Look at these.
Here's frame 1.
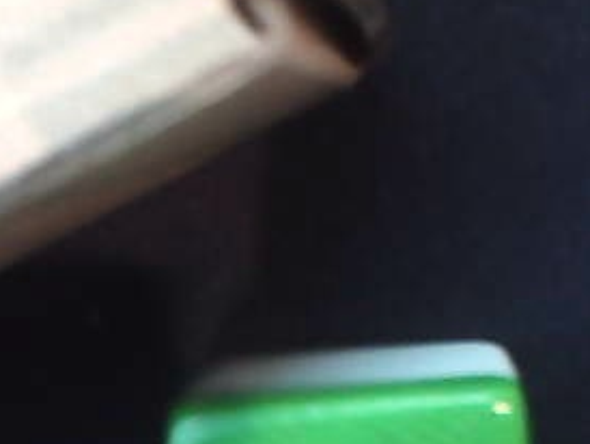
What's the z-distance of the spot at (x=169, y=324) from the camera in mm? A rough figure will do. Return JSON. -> {"result_mm": 113}
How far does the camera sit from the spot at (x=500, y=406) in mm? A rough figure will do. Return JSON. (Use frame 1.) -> {"result_mm": 86}
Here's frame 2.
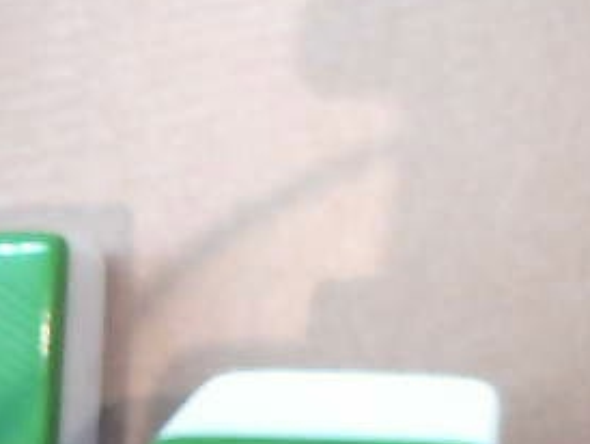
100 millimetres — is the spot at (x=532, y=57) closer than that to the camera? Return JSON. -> {"result": false}
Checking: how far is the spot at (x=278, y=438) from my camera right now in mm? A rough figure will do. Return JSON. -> {"result_mm": 89}
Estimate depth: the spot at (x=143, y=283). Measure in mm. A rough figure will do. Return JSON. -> {"result_mm": 152}
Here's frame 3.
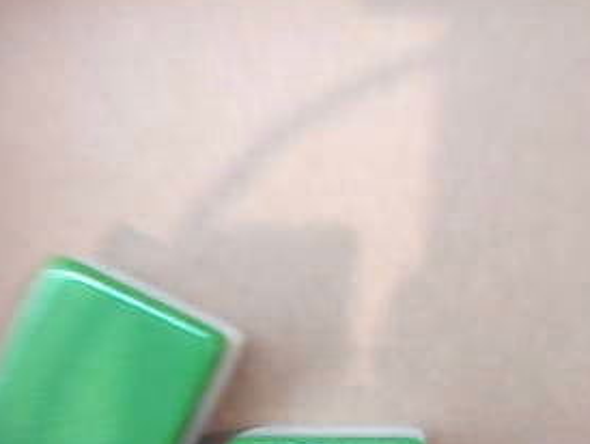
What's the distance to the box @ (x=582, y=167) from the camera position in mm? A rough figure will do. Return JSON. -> {"result_mm": 175}
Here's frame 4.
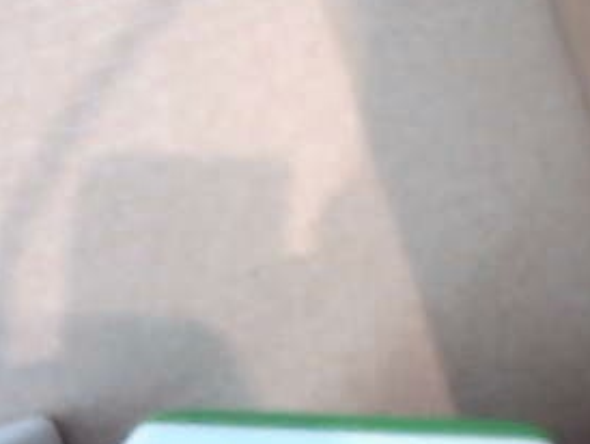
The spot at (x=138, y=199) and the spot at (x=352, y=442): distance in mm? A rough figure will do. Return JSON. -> {"result_mm": 62}
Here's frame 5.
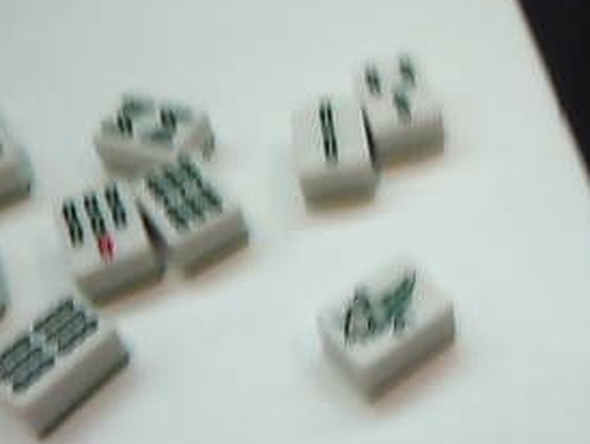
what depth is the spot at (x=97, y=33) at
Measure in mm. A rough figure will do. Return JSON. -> {"result_mm": 545}
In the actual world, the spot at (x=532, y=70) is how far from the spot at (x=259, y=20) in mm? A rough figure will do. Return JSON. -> {"result_mm": 153}
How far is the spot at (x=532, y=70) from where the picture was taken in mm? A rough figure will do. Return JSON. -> {"result_mm": 464}
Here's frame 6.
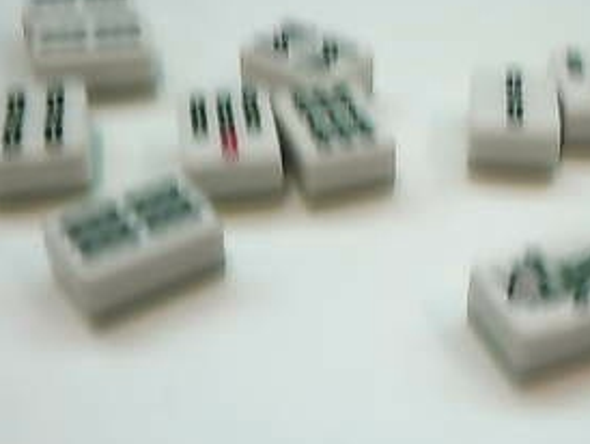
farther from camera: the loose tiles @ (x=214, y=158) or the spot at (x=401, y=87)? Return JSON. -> {"result": "spot at (x=401, y=87)"}
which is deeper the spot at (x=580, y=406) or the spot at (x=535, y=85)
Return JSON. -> {"result": "spot at (x=535, y=85)"}
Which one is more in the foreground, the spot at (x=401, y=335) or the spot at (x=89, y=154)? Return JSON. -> {"result": "spot at (x=401, y=335)"}
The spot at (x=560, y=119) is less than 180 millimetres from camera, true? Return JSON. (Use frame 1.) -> {"result": true}
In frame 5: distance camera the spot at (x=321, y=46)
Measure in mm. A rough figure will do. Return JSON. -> {"result_mm": 505}
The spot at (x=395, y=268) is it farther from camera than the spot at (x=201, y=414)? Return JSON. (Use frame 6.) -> {"result": true}
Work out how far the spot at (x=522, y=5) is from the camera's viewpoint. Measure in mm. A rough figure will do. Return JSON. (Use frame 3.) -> {"result_mm": 178}
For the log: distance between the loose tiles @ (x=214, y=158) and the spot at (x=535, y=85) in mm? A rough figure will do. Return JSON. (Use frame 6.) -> {"result_mm": 122}
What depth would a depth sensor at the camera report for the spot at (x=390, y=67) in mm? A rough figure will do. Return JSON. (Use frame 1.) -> {"result_mm": 108}
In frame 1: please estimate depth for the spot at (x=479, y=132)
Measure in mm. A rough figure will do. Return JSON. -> {"result_mm": 107}
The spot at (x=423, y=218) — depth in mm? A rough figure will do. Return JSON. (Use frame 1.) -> {"result_mm": 109}
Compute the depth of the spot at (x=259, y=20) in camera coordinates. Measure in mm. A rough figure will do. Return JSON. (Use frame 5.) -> {"result_mm": 528}
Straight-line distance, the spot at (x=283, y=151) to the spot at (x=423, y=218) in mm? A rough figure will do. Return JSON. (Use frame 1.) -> {"result_mm": 17}
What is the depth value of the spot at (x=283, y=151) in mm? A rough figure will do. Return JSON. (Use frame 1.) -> {"result_mm": 110}
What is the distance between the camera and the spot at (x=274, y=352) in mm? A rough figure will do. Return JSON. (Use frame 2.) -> {"result_mm": 148}
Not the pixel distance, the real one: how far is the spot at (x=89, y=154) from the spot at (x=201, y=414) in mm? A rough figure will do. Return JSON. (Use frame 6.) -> {"result_mm": 109}
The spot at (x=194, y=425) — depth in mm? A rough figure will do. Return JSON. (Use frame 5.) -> {"result_mm": 376}
